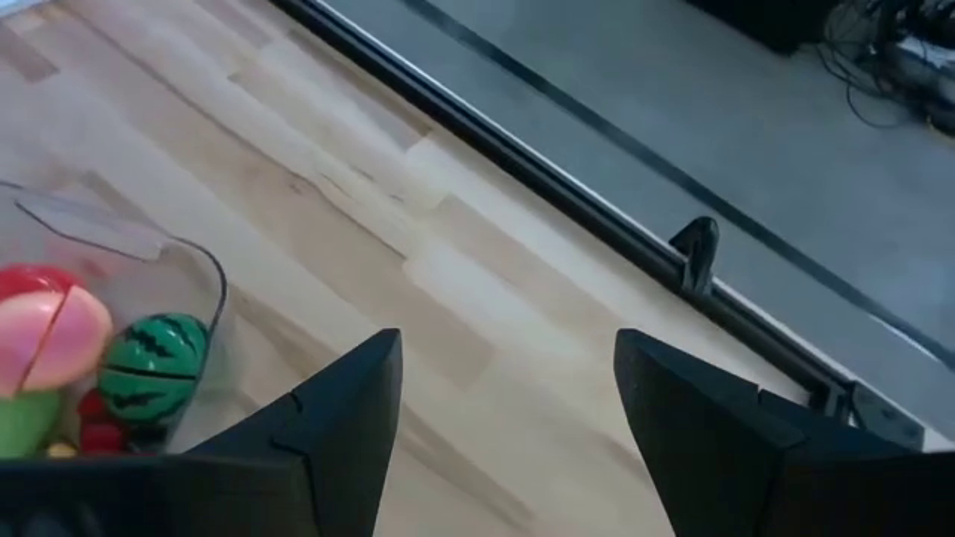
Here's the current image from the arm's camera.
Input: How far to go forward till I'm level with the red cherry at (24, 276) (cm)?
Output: 15.4
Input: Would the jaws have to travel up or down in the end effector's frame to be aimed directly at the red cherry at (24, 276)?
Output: down
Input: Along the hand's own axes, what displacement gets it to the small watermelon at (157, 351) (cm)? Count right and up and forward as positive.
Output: (-17.7, -7.5, 12.4)
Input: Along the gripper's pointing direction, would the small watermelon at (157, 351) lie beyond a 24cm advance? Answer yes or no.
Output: no
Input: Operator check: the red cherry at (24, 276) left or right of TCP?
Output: left
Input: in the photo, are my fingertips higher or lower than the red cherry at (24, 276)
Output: lower
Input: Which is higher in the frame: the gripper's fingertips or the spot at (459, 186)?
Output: the spot at (459, 186)
